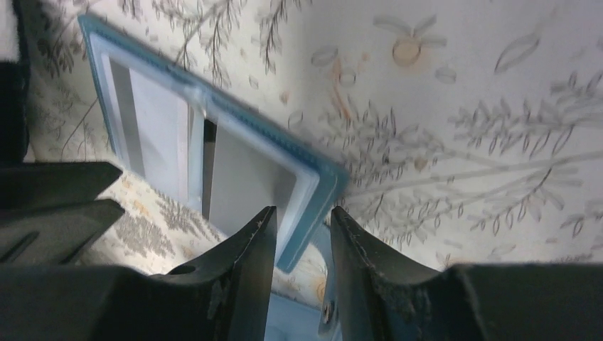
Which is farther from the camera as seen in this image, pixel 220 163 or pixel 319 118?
pixel 220 163

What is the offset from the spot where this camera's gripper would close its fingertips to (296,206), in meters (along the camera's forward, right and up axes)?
(0.010, -0.003, 0.002)

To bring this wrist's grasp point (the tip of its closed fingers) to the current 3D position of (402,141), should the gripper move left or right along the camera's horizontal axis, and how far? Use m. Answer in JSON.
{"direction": "right", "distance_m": 0.037}

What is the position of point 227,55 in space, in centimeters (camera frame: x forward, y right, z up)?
(13.1, -3.3, 5.1)

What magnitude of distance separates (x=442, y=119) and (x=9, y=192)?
0.707 ft

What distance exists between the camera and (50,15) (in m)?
0.176

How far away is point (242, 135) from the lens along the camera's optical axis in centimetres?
14.6

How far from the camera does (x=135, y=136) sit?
18.8cm

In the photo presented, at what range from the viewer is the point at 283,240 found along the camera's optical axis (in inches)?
7.11

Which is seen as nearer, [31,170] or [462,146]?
[462,146]

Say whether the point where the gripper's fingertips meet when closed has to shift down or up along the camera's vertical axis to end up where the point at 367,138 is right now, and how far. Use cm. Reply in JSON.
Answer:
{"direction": "up", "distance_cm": 3.2}

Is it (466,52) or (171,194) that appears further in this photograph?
(171,194)

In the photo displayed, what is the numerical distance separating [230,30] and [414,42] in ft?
0.236

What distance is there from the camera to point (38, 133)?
292 mm

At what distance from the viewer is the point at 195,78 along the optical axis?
0.484 ft

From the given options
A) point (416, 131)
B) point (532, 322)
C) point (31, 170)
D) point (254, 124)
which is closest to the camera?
point (532, 322)

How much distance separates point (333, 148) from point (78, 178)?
5.97 inches

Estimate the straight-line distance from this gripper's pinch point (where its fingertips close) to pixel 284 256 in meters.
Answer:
0.054

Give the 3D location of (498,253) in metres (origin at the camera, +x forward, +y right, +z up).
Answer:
(0.123, 0.078, -0.032)

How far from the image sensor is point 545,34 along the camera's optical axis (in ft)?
0.257

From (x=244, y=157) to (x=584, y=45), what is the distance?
0.423 feet

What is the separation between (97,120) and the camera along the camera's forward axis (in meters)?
0.220

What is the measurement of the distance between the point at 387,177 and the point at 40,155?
37.4 centimetres

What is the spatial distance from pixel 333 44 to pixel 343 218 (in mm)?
64

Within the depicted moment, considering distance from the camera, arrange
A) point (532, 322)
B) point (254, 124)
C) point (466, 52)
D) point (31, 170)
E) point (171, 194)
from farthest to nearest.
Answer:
point (171, 194), point (31, 170), point (254, 124), point (466, 52), point (532, 322)

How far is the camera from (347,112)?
0.391 ft

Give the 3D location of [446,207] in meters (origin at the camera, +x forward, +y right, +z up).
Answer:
(0.122, 0.057, -0.013)
